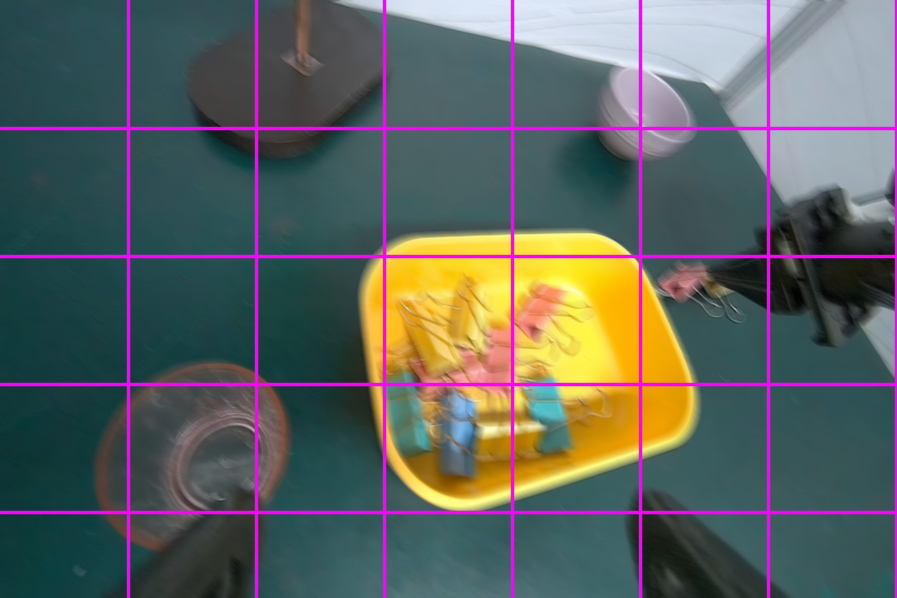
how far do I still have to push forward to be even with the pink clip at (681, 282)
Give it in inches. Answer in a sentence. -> Only counting the approach direction, the pink clip at (681, 282) is forward of the fingertip plane by 12.2 inches.
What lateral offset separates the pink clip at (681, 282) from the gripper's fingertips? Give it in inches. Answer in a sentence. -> The side offset from the fingertips to the pink clip at (681, 282) works out to 9.7 inches to the right.
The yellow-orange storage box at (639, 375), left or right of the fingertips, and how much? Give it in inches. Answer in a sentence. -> The side offset from the fingertips to the yellow-orange storage box at (639, 375) works out to 6.4 inches to the right.
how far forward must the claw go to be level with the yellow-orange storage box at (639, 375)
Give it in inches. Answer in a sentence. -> For the fingertips to be even with the yellow-orange storage box at (639, 375), the arm must advance 8.1 inches.
